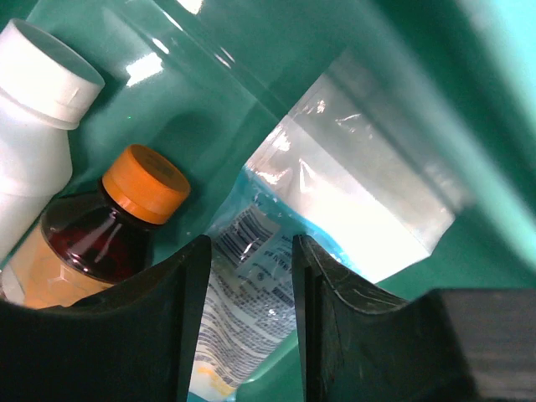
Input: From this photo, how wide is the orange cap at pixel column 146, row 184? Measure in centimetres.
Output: 2.7 centimetres.
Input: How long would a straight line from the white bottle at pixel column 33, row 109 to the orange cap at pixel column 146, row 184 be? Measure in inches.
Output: 1.5 inches.
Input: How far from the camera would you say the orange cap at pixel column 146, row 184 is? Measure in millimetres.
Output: 114 millimetres.
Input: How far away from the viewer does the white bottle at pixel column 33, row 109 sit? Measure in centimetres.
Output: 9.7 centimetres.
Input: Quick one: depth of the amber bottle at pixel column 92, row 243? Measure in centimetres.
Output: 11.5 centimetres.
